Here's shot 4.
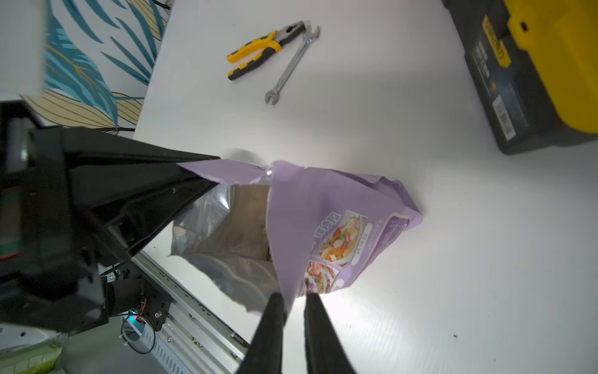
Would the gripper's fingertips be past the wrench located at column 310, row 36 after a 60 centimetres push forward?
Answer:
yes
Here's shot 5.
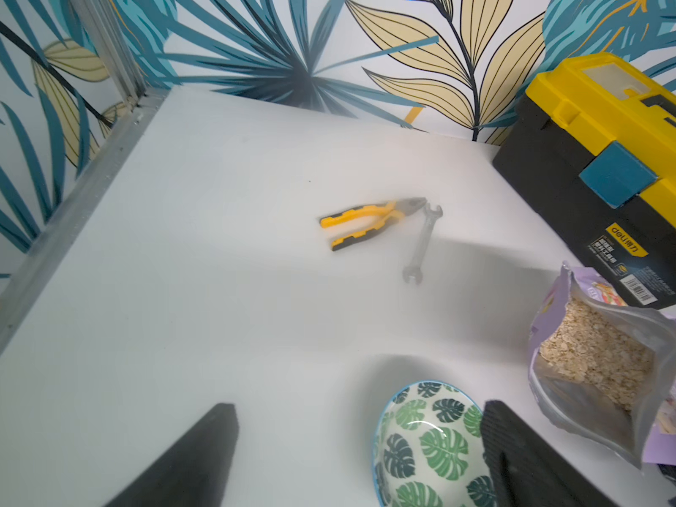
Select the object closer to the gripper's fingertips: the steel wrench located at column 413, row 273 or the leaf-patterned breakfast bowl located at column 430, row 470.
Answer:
the leaf-patterned breakfast bowl
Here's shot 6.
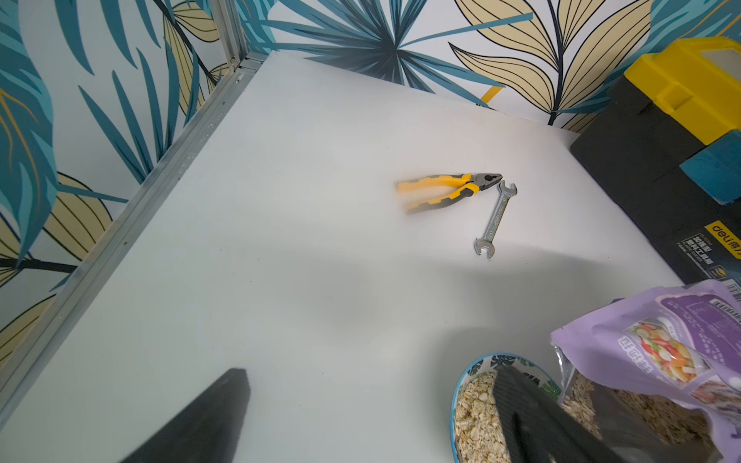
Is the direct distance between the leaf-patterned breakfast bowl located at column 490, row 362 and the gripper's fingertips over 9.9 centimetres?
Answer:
yes
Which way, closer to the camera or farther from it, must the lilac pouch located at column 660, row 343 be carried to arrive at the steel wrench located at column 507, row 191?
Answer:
farther
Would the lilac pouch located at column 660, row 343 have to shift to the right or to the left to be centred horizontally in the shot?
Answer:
left
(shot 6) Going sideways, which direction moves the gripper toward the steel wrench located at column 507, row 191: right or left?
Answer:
right
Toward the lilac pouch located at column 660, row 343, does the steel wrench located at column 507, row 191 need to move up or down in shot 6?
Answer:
down
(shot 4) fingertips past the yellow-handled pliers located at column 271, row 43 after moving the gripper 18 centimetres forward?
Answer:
no
